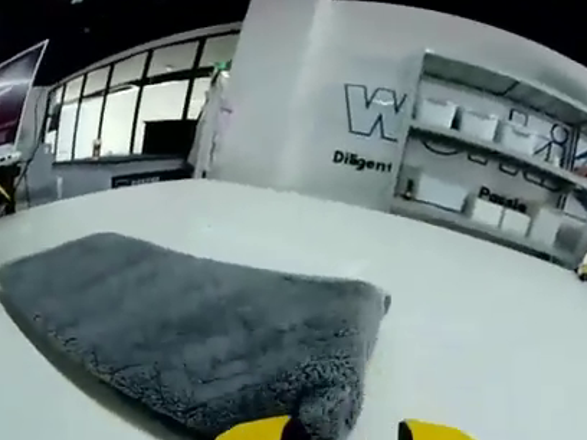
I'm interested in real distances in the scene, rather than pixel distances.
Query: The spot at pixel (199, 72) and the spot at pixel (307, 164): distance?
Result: 7.0ft or so.
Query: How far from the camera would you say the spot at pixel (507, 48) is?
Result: I'd estimate 6.5ft.
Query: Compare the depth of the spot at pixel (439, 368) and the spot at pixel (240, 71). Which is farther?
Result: The spot at pixel (240, 71) is deeper.
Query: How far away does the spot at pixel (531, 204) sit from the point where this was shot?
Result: It's 6.5ft away.
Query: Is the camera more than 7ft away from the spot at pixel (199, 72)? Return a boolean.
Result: true
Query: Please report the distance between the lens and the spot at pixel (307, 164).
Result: Roughly 8.9ft from the viewpoint.
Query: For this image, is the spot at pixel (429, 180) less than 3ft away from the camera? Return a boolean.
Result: false
